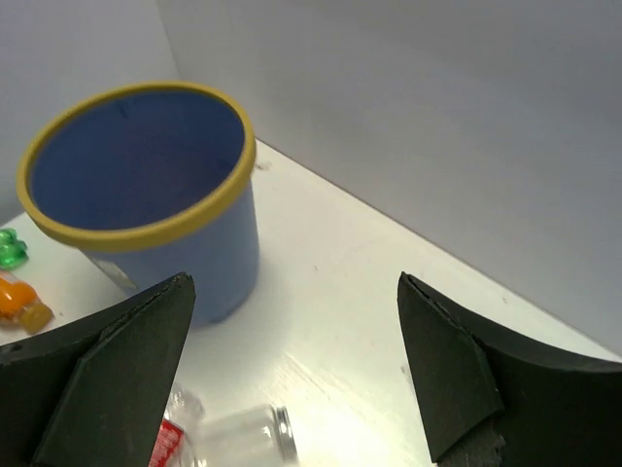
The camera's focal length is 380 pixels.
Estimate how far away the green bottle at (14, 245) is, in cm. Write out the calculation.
Physical size ≈ 6.6 cm
Endpoints: (14, 230), (14, 269)
Size in pixels = 269 − 230 = 39 px
Distance from the camera = focal length × physical size ÷ size in pixels = 380 × 6.6 ÷ 39 = 64.3 cm
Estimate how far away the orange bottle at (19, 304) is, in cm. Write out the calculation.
Physical size ≈ 6.1 cm
Endpoints: (9, 323), (30, 287)
Size in pixels = √((30 − 9)² + (323 − 287)²) = 42 px
Distance from the camera = focal length × physical size ÷ size in pixels = 380 × 6.1 ÷ 42 = 55.2 cm
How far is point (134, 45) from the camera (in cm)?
75.4
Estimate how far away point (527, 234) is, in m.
0.523
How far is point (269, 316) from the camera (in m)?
0.588
